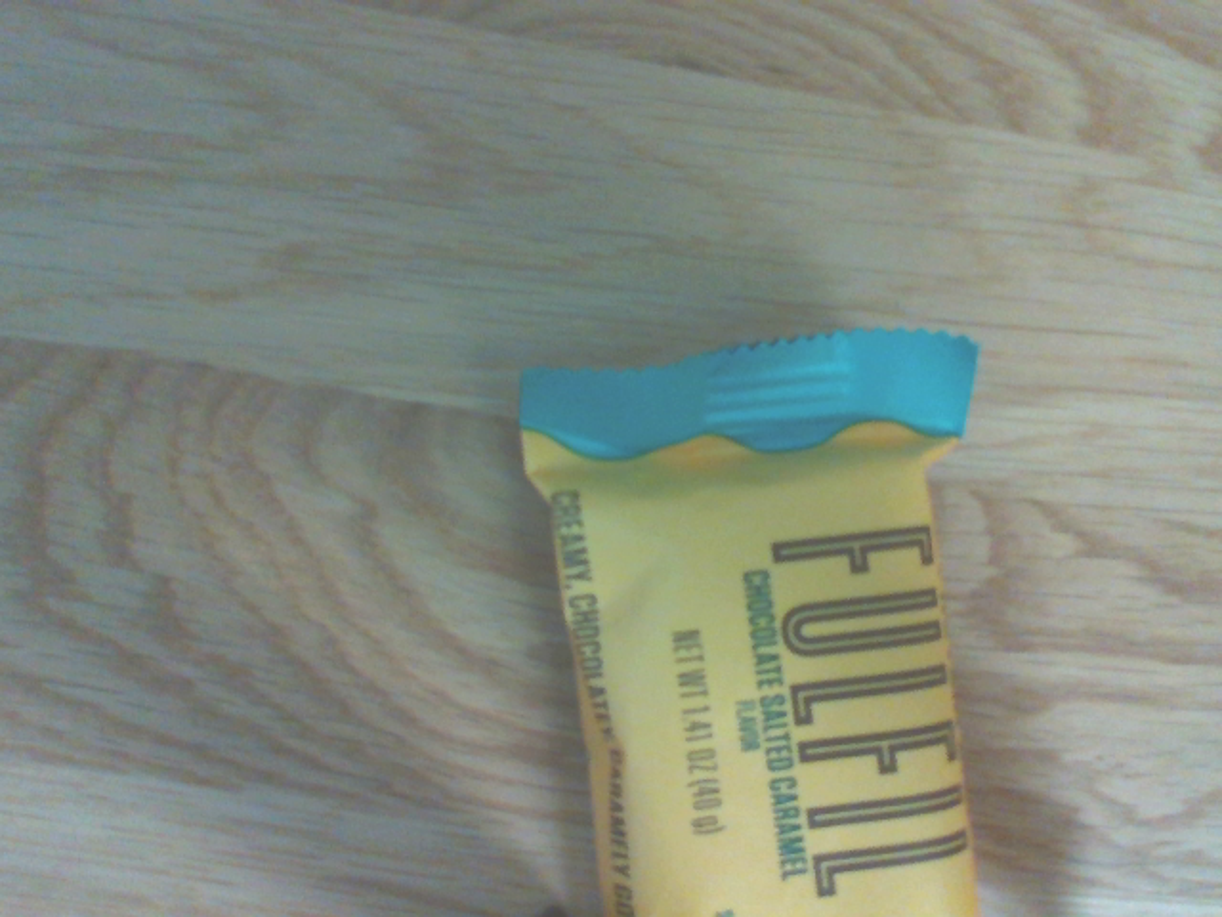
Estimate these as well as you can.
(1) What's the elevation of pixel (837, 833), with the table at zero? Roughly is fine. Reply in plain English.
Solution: It's 2 centimetres up.
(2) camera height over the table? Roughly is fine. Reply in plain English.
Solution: It's 15 centimetres up.
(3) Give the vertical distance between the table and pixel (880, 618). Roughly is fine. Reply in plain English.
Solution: Its height is 2 centimetres.
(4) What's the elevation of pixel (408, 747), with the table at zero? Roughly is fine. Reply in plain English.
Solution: It's 0 centimetres up.
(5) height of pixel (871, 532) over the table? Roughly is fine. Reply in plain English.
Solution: It's 2 centimetres up.
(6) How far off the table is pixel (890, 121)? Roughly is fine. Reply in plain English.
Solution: Its height is 0 centimetres.
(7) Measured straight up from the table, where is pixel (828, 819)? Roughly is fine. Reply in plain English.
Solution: Its height is 2 centimetres.
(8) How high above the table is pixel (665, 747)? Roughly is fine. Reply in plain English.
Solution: It's 2 centimetres up.
